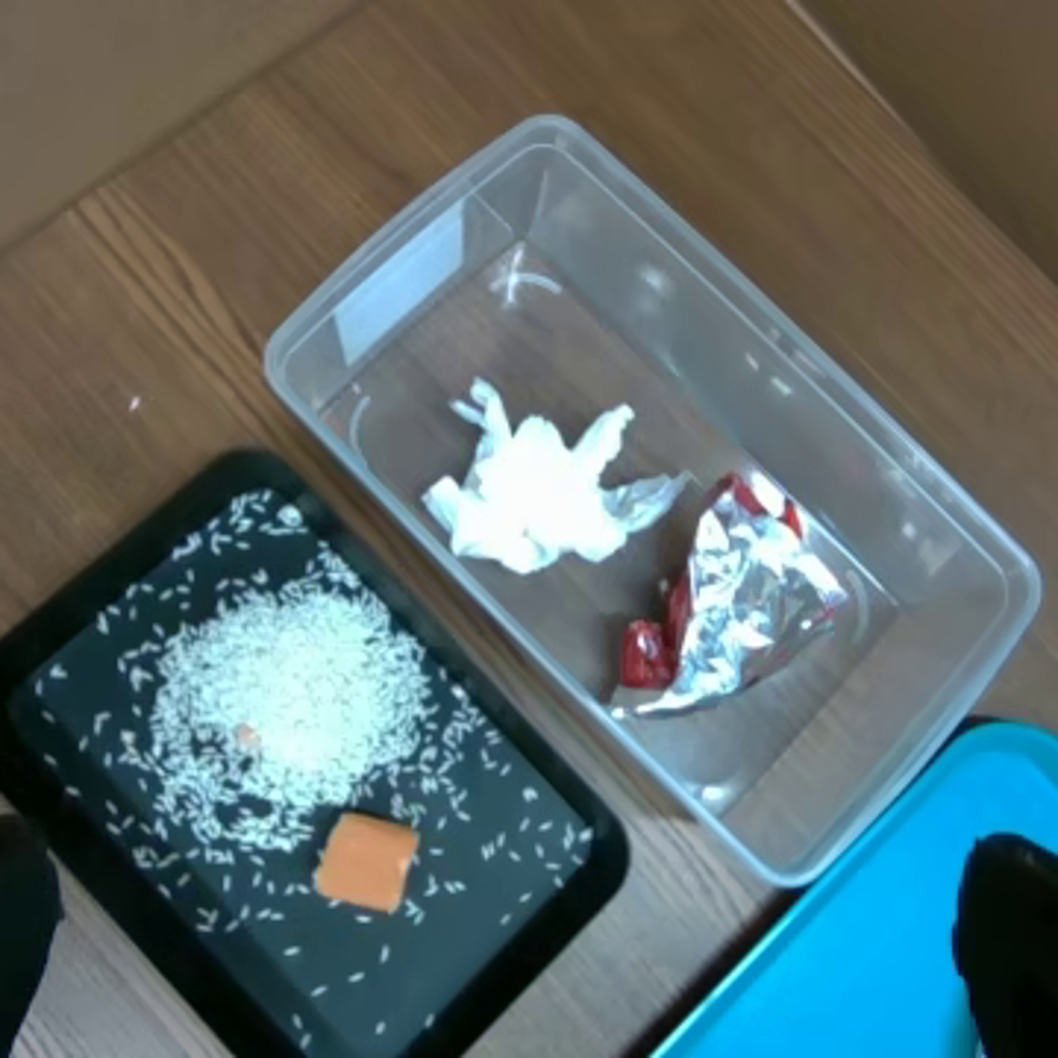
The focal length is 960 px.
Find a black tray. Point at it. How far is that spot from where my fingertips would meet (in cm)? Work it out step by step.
Where the fingertips would meet: pixel (498, 869), depth ≈ 9.5 cm
Black tray: pixel (451, 956), depth ≈ 44.9 cm
Forward = object depth − fingertip depth = 44.9 − 9.5 = 35.4 cm
Right of the fingertips ≈ -2.6 cm
Down from the fingertips ≈ 16.7 cm
Straight-line distance = √(forward² + right² + down²) = √(35.4² + (-2.6)² + 16.7²) = 39.2 cm
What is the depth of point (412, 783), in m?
0.462
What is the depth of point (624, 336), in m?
0.522
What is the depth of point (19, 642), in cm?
44.4
